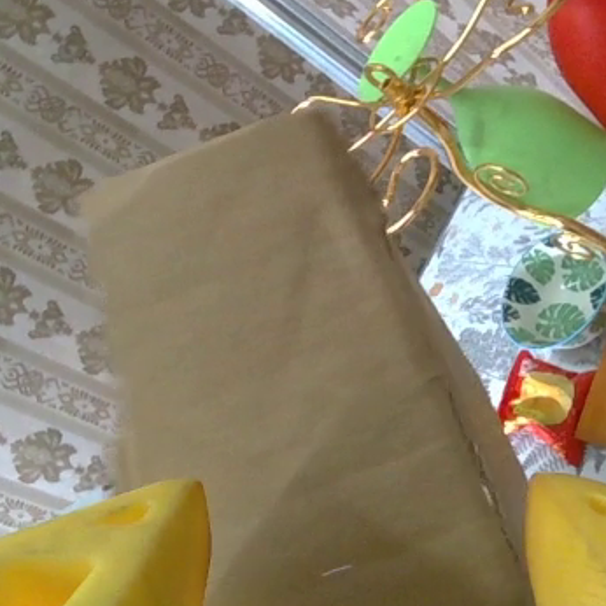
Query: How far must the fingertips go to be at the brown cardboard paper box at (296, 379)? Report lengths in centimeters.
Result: 2.7 centimetres
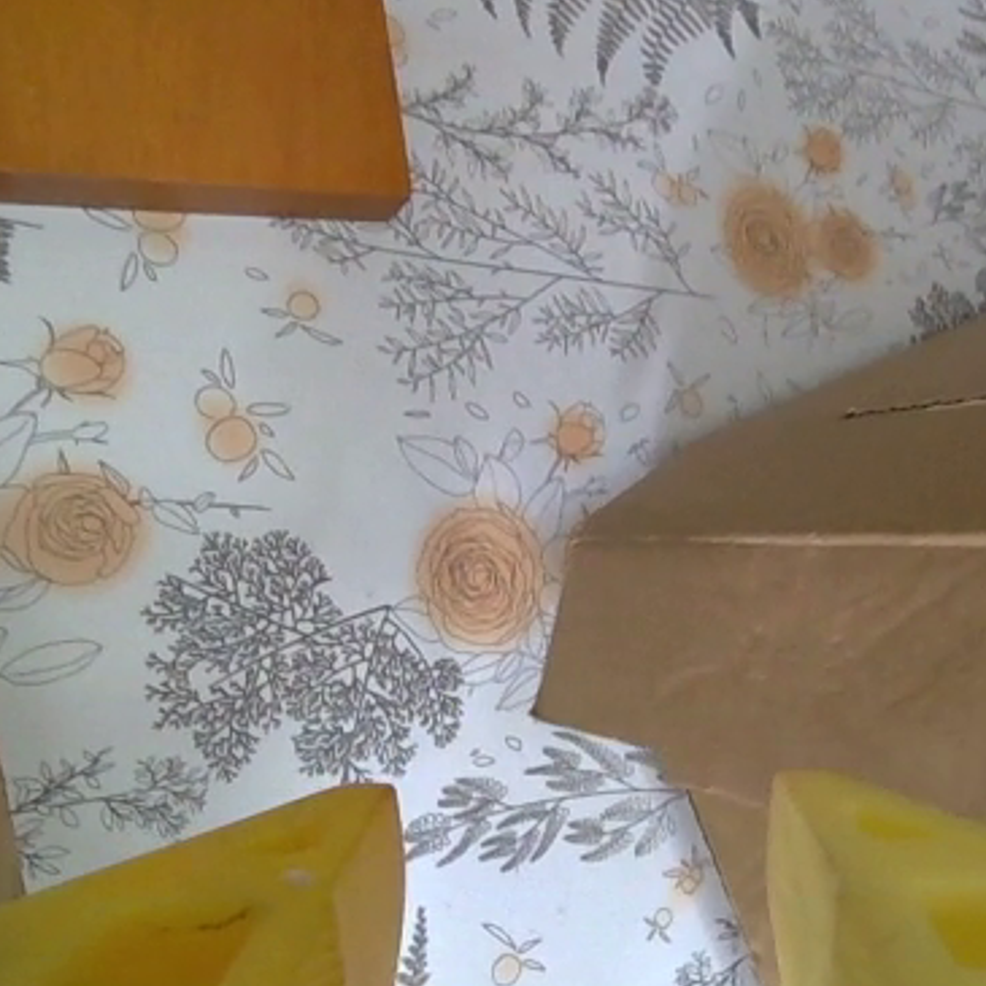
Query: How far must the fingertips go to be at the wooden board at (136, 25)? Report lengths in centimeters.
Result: 23.8 centimetres
